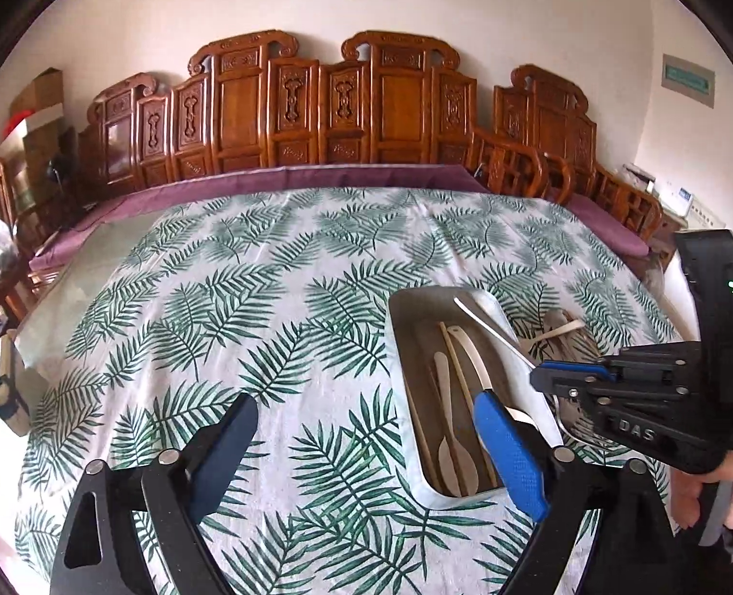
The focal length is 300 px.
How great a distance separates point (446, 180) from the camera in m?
1.067

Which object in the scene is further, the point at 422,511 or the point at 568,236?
the point at 568,236

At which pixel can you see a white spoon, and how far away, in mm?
(475, 361), 277 mm

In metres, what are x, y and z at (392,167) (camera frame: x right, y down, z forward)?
(0.103, -0.528, 1.122)

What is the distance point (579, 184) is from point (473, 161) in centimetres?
71.6

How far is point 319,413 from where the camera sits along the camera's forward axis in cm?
25.2

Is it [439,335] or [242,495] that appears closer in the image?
[242,495]

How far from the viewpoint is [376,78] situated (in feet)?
3.340

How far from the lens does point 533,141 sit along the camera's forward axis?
116.1cm

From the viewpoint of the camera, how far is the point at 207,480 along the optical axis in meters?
0.067

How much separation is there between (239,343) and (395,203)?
430 millimetres

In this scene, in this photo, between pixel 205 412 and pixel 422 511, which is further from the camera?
pixel 205 412

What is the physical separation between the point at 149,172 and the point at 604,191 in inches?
92.31

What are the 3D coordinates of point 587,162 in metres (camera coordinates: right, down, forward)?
(1.240, -0.783, 1.199)

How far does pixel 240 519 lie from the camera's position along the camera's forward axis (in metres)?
0.170

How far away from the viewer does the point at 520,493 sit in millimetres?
68

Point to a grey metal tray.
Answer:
[397,324]

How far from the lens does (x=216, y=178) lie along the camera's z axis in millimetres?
1071

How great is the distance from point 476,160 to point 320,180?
68.9 cm
